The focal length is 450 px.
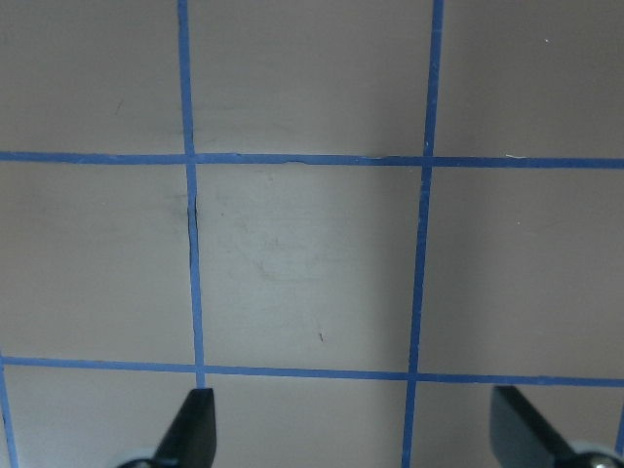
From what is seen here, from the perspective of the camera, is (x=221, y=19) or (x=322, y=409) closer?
(x=221, y=19)

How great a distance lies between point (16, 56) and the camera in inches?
17.51

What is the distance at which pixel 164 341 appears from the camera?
0.507 metres

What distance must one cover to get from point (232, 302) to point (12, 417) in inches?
12.40

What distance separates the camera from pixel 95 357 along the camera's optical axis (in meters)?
0.515

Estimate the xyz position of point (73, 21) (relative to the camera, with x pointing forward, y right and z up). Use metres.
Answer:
(0.435, -0.235, 0.205)

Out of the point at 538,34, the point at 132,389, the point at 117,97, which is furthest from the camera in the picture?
the point at 132,389

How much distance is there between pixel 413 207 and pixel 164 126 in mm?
265

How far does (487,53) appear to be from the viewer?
424 mm

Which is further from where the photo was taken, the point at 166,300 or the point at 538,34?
the point at 166,300

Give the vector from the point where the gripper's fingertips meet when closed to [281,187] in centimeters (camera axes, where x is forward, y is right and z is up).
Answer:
(30.1, -4.8, 10.5)

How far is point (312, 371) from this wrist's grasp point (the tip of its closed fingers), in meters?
0.360

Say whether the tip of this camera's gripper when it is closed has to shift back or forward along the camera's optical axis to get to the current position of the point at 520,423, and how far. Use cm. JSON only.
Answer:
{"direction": "back", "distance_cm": 3.6}

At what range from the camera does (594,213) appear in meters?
0.453

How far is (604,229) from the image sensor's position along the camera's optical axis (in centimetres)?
45.6

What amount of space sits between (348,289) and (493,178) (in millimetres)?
186

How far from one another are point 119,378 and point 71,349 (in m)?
0.063

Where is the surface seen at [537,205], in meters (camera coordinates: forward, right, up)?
(0.454, 0.223, 0.028)

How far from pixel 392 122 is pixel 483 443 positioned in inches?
14.82

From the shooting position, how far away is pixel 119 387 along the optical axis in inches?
20.58

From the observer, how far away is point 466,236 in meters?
0.464

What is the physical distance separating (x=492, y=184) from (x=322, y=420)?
322 mm

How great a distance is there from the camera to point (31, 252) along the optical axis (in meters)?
0.490

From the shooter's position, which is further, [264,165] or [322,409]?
[322,409]

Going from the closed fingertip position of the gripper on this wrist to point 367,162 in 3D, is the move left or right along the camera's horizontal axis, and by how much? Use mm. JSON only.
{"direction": "right", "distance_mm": 39}

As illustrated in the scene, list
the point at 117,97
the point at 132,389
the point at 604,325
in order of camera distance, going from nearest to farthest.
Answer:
the point at 117,97 < the point at 604,325 < the point at 132,389

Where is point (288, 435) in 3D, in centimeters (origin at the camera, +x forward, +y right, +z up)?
(52.6, -3.3, -23.6)
